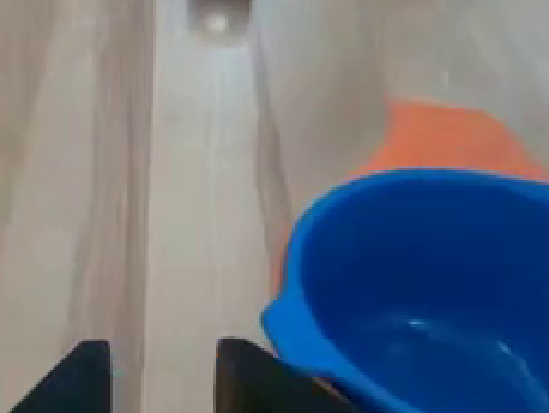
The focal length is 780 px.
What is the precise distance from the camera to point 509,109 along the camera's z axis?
0.333 meters

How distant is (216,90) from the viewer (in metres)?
0.317

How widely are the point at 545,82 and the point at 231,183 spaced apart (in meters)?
0.149

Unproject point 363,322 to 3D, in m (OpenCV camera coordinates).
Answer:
(0.022, 0.030, 0.211)

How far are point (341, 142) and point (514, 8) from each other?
0.486ft

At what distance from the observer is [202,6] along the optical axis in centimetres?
37.1

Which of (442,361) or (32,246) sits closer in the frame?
(442,361)

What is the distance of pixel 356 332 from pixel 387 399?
65 mm

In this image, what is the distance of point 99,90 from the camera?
1.007 ft

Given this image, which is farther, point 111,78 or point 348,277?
point 111,78

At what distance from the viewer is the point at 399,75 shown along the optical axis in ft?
1.123

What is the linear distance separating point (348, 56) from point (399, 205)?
163mm

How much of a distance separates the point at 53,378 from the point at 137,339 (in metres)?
0.131

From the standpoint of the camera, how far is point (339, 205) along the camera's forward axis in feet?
0.617

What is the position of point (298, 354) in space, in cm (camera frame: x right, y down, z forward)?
(0.4, 2.8, 15.3)

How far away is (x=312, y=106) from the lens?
31.6 centimetres

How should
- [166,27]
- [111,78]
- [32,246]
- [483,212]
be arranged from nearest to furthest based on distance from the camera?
[483,212]
[32,246]
[111,78]
[166,27]

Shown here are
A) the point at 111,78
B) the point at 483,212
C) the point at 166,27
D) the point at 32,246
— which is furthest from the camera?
the point at 166,27

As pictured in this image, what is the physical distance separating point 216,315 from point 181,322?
1.1 cm

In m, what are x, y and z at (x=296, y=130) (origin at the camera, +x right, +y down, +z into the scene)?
(0.006, -0.028, 0.303)

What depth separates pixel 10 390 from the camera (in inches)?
7.69

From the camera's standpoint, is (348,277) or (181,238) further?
(181,238)

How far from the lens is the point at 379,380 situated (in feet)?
0.661
